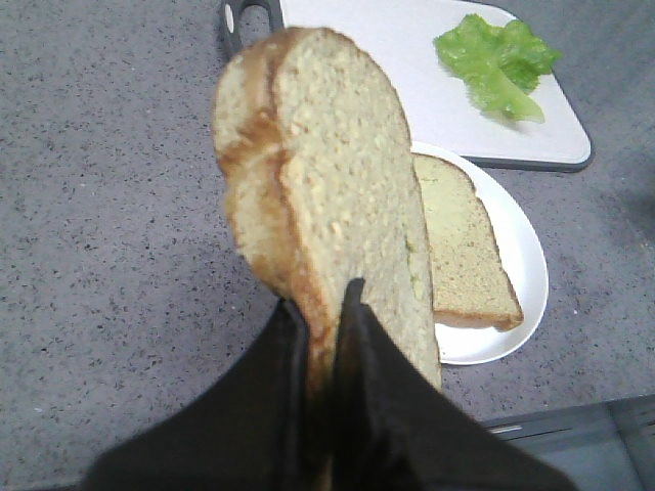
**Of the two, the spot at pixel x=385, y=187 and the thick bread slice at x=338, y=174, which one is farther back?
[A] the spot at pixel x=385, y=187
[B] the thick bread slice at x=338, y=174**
[A] the spot at pixel x=385, y=187

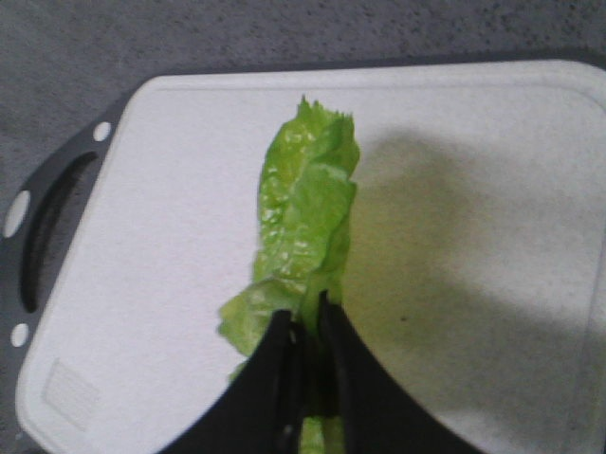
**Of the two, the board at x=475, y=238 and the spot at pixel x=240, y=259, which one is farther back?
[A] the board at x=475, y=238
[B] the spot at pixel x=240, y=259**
[B] the spot at pixel x=240, y=259

